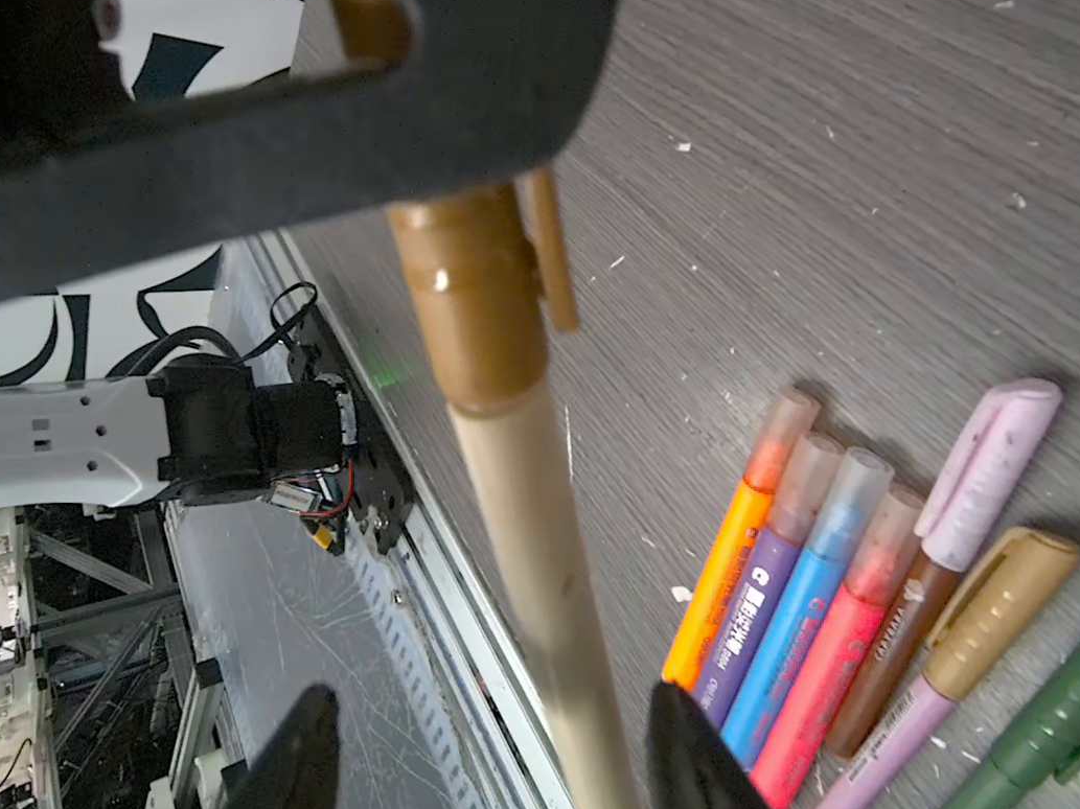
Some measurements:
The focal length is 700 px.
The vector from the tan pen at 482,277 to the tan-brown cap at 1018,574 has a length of 20.9 centimetres.
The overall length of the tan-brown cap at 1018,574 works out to 5.7 centimetres.
